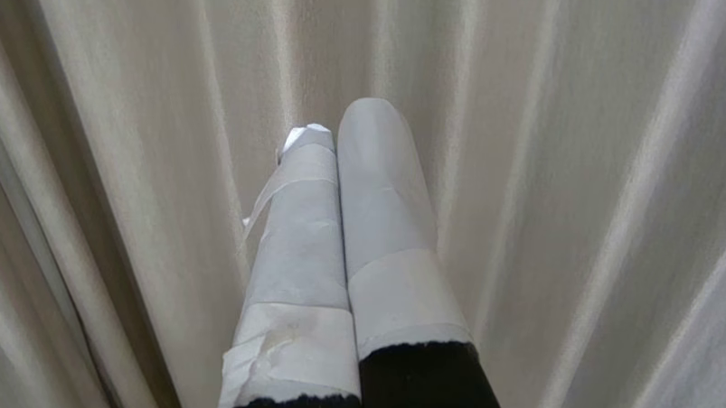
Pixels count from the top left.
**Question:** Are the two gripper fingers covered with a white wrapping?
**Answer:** Yes, they are.

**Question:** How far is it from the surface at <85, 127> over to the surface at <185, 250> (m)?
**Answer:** It comes to 0.200 m.

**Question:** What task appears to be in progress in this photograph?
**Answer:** The gripper appears to be positioned before a curtain, possibly in order to move it.

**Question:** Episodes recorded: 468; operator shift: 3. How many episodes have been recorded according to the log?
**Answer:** A total of 468 episodes have been recorded.

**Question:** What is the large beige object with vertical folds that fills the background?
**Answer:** A curtain.

